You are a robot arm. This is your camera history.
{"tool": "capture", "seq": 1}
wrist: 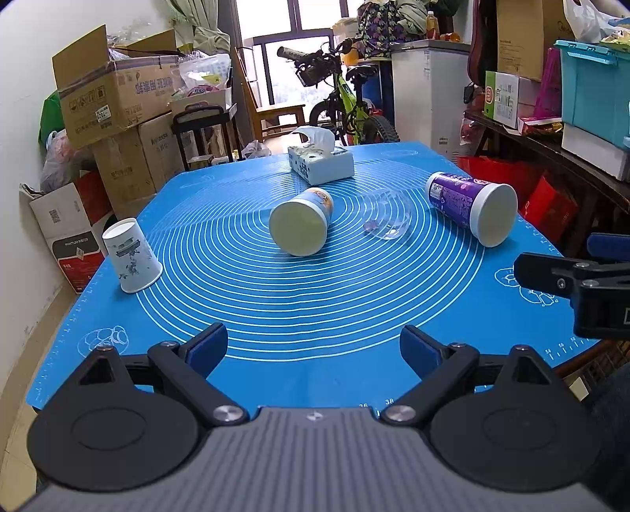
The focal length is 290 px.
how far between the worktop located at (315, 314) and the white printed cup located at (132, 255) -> 0.224 meters
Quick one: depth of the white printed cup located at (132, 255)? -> 0.298 meters
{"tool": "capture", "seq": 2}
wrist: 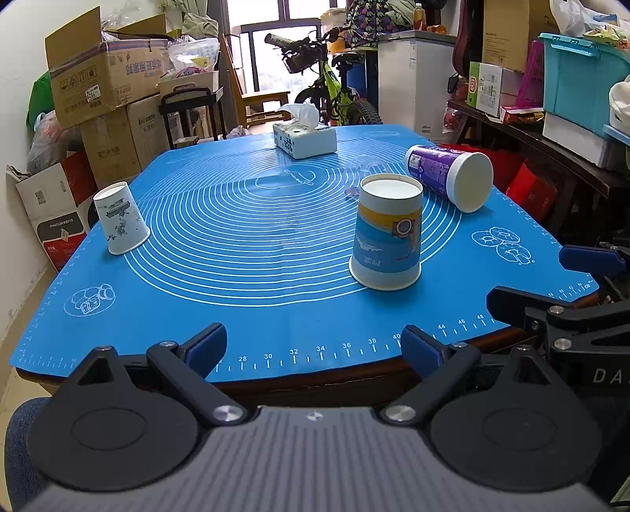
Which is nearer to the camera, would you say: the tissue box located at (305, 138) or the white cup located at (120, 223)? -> the white cup
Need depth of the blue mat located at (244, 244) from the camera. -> 0.309 meters
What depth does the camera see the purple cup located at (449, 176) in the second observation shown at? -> 0.312 meters
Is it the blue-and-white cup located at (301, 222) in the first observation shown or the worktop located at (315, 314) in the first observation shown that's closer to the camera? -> the worktop
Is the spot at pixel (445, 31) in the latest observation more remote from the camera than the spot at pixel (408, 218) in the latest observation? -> yep
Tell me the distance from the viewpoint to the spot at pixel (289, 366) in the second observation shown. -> 0.191 meters
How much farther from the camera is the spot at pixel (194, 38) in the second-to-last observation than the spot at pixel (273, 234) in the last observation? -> 1.017 meters
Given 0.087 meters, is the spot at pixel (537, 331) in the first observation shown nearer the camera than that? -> nope
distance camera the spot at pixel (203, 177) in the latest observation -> 0.484 meters
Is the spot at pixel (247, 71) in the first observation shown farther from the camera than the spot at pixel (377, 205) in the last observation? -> yep
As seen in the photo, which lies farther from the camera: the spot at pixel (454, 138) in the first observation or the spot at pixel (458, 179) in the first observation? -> the spot at pixel (454, 138) in the first observation
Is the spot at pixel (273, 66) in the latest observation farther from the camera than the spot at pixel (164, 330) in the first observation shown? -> yep
